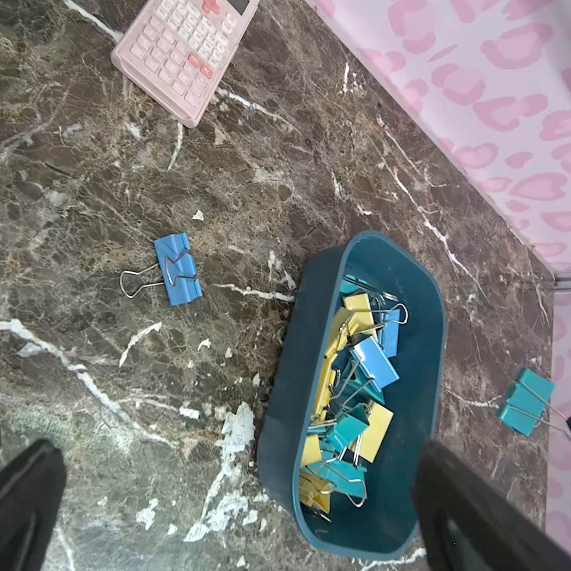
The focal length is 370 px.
fingertip approach distance the pink calculator @ (173,52): 27.8 cm
L/R of the pink calculator @ (173,52) w.r.t. gripper: Left
